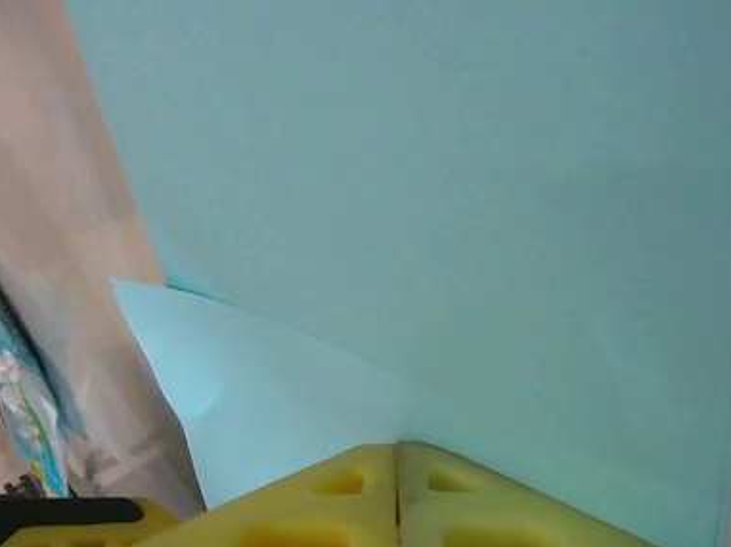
When you look at this photo, can you tell me which of the two, the packet at (0, 349) or point (318, 226), is positioned farther away from the camera that took it?

The packet at (0, 349).

If I drew a straight line from the sheet at (431, 83) to point (525, 295), how long would it be? Give it in cm. A rough figure will do.

2 cm.

How far apart are point (444, 60) and the packet at (0, 349) in real space, point to point? Give it in cm. A rough figure will do.

32 cm.

Please report the distance between the lens and point (444, 60). Give it in cm. A rough figure will do.

6 cm.

delta depth point (98, 131) vs point (525, 295)? Give it in cm. A rough figure will do.

8 cm.

Is point (245, 249) located more distant from the camera compared to point (617, 226)? True or false?

True.

What depth would a depth sensor at the camera report for the sheet at (431, 83)? Give it in cm. A rough figure will do.

6 cm.

